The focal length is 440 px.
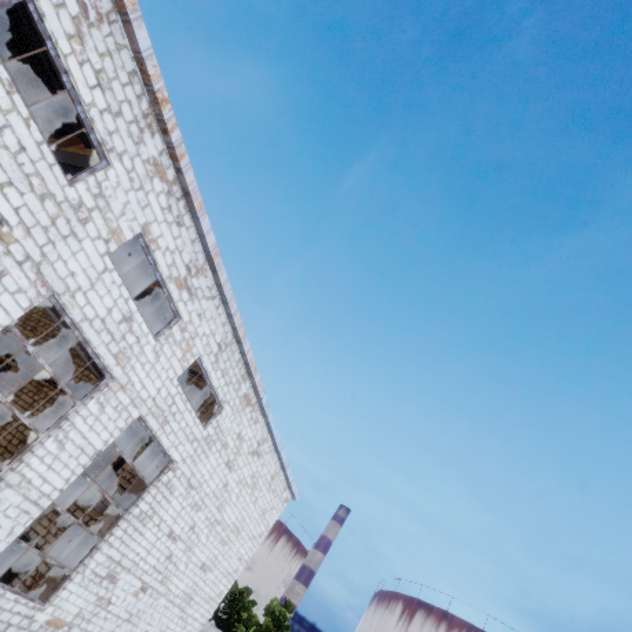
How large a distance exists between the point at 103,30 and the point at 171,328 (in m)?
6.78

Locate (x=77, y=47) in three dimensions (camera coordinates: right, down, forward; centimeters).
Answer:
(-444, -489, 870)

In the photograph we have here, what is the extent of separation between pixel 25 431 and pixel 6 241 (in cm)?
1205

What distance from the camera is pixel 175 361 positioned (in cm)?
1302

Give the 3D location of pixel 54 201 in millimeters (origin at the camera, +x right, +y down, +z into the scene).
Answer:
(-5215, -2192, 8973)

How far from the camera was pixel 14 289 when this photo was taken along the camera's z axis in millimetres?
8697

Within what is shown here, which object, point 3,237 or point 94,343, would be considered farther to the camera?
point 94,343

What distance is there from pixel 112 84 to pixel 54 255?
3.64 metres

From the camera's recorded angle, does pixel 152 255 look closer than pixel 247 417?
Yes

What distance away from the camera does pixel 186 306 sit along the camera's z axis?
12.8 meters

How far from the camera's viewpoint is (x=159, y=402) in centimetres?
1288

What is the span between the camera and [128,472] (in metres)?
15.1

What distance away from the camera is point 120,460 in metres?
16.2

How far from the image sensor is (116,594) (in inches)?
532

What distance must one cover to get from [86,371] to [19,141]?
43.5ft

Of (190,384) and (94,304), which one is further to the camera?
(190,384)

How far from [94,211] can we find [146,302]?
8170mm

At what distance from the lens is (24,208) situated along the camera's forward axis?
8.53 m

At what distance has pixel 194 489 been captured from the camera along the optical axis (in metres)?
15.6

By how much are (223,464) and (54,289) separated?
10.0 meters

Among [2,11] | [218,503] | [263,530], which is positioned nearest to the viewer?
[2,11]

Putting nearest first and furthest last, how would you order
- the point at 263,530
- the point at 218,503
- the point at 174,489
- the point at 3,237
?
the point at 3,237 < the point at 174,489 < the point at 218,503 < the point at 263,530

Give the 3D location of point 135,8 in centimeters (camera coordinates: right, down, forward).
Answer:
(-353, -587, 923)
